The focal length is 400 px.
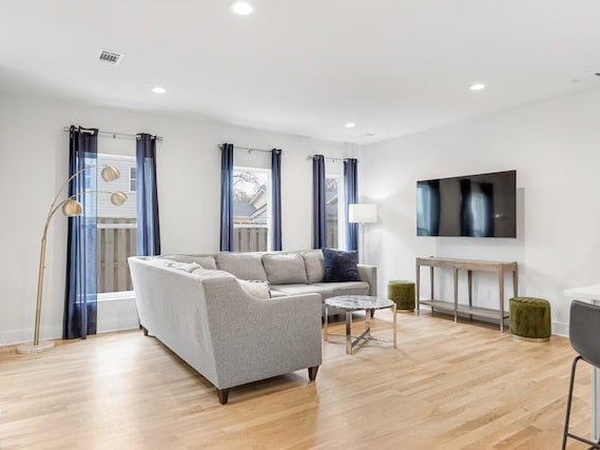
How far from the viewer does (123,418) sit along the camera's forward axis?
2.68 m

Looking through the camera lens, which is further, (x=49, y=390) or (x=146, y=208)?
(x=146, y=208)

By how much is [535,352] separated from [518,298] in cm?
75

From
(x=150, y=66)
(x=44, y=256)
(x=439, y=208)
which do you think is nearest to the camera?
(x=150, y=66)

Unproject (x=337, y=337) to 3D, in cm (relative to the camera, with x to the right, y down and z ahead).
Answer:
(43, 129, 462)

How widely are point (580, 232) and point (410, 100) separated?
7.80 ft

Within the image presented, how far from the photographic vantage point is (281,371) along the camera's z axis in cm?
313

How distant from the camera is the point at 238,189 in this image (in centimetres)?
616

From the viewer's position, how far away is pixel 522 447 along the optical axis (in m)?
2.33

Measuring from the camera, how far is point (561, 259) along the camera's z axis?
4.63 m

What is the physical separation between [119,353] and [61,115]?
9.30 feet

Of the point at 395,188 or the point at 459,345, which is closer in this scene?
the point at 459,345

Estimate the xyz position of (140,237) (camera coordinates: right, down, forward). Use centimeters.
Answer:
(-199, 16, 506)

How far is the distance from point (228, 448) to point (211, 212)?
3754 mm

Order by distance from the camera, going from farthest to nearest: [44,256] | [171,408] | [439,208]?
[439,208] > [44,256] > [171,408]

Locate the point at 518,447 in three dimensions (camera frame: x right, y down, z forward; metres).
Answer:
(1.25, 1.28, 2.33)

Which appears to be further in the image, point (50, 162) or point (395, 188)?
point (395, 188)

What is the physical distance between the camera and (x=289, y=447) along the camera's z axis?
91.8 inches

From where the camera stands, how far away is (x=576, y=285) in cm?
449

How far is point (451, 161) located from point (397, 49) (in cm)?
296

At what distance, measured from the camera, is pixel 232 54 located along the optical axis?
3447 mm

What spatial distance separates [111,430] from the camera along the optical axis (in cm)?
253

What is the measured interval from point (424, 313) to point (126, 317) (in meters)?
4.10
